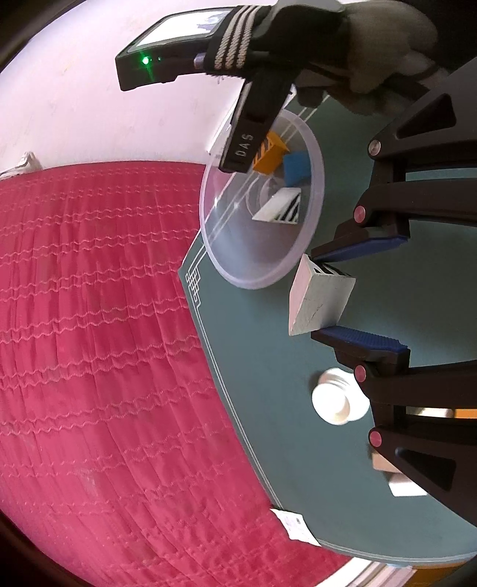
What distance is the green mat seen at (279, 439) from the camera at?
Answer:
31.3 centimetres
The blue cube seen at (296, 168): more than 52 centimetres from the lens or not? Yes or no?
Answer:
No
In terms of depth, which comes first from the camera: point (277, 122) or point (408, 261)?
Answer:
Point (408, 261)
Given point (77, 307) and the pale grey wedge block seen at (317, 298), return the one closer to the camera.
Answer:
The pale grey wedge block seen at (317, 298)
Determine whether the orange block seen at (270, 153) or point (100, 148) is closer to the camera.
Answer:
The orange block seen at (270, 153)
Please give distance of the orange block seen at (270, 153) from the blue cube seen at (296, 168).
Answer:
3.6 centimetres
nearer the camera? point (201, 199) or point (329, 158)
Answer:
Point (329, 158)
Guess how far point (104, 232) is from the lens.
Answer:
47.9 centimetres
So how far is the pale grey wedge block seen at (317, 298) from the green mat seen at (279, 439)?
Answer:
31.9 centimetres
